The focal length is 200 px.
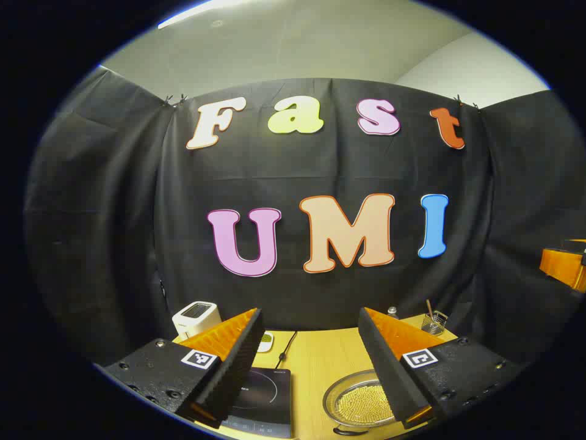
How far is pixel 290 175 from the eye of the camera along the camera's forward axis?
692 mm

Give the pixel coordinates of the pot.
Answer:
(361,400)

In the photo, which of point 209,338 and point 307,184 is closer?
point 209,338

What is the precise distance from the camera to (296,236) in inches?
27.30

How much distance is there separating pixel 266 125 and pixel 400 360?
0.855 m

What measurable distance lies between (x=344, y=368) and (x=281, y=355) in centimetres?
22.0

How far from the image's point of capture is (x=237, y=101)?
29.67 inches

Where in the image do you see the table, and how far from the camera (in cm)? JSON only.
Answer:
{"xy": [317, 360], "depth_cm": 50.2}

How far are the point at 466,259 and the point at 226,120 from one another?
1.346 m

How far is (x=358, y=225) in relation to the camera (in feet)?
2.157

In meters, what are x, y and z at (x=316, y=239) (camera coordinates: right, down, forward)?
(0.081, 0.079, 0.673)

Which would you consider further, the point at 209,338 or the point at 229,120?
the point at 229,120

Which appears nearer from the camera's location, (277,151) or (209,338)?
(209,338)

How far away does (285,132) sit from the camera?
2.302 ft

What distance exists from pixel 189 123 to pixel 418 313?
5.005 ft

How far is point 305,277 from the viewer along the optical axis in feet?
2.282

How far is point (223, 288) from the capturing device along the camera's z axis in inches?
29.00

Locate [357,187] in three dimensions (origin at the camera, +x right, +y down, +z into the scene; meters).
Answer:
(0.229, -0.132, 0.662)

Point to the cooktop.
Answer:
[262, 400]

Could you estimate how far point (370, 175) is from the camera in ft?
2.165
